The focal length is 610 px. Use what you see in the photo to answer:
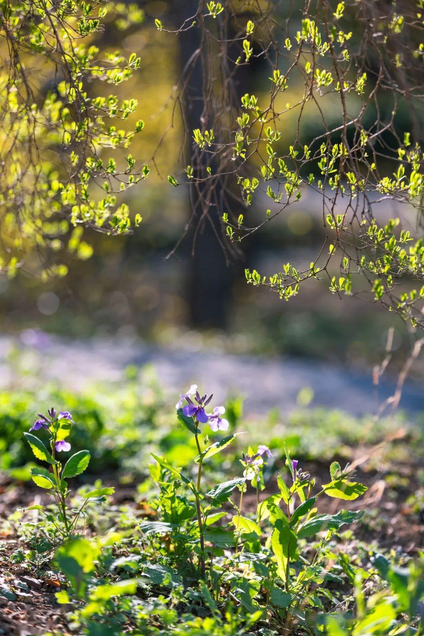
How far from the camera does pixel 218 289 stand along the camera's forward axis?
10.3 m

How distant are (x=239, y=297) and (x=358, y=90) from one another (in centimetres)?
963

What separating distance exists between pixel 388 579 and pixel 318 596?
3.04 feet

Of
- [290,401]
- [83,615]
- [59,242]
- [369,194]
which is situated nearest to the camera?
[83,615]

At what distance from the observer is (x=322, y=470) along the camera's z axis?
4.03 metres

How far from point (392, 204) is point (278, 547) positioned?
4.34ft

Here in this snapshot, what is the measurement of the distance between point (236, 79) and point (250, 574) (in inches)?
313

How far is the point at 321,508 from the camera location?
3.34m

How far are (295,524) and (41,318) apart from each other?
30.9 feet

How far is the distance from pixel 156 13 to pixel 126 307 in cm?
524

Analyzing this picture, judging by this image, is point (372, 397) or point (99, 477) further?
point (372, 397)

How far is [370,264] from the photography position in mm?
2029

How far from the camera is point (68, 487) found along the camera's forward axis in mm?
3498

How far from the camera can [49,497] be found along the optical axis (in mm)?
3324

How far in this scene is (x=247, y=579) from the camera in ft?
6.79

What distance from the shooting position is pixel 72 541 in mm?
1626

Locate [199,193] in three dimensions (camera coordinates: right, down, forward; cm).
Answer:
(-5, -48, 235)

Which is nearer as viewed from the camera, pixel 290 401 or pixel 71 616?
pixel 71 616

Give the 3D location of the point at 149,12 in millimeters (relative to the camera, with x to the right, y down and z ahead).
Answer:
(-967, -4719, 9461)

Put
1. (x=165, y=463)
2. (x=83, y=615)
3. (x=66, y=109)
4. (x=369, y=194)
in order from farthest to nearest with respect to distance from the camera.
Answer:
(x=369, y=194)
(x=66, y=109)
(x=165, y=463)
(x=83, y=615)

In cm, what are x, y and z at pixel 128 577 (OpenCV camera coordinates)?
(-29, 89, 211)

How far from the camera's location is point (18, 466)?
3.73 meters

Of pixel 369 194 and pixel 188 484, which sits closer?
pixel 188 484
